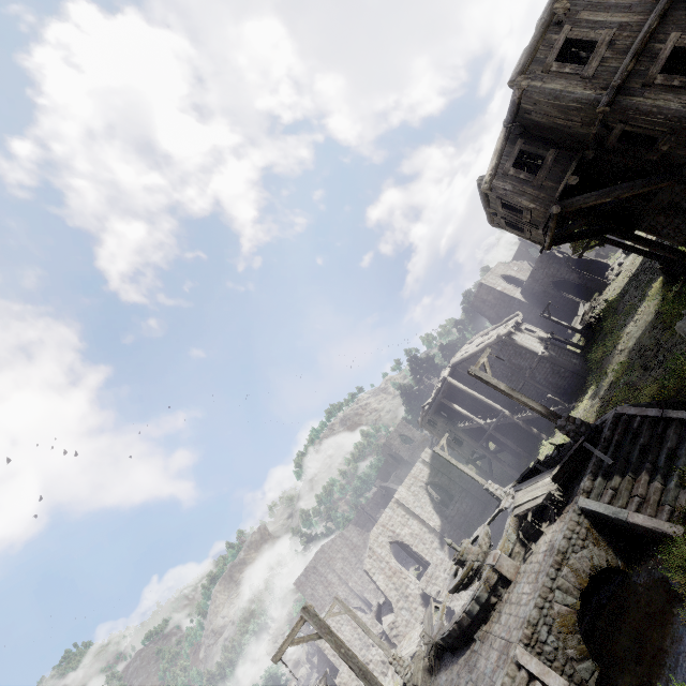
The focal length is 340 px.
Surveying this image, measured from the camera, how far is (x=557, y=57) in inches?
415

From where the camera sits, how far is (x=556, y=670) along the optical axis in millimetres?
8141

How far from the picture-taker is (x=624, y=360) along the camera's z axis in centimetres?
1962

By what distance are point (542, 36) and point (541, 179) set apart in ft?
13.5

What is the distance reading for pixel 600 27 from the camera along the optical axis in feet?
32.6

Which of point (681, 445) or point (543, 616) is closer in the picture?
point (543, 616)

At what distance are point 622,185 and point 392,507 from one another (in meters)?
31.9

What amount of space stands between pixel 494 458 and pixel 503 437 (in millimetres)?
2428

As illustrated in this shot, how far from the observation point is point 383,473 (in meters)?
75.1

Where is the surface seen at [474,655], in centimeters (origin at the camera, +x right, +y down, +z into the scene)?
(416, 990, 1087)

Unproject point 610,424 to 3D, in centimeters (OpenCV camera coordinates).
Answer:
(886, 272, 1136)

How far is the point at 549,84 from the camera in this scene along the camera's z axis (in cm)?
1048

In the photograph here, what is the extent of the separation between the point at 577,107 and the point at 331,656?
4264 centimetres

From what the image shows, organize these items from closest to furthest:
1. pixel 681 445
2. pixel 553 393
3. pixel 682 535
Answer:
pixel 682 535 < pixel 681 445 < pixel 553 393

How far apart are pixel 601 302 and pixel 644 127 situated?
27.5 m

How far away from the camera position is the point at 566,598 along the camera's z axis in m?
8.84

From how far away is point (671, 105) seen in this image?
8.99m

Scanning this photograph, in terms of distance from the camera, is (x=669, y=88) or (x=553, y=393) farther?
(x=553, y=393)

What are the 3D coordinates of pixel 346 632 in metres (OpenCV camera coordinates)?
(0.40, 31.12, 36.81)

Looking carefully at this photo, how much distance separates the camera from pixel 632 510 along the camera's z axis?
9195 mm

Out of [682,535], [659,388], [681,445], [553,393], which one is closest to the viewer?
[682,535]

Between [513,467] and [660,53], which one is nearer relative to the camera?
[660,53]

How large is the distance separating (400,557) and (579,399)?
118ft
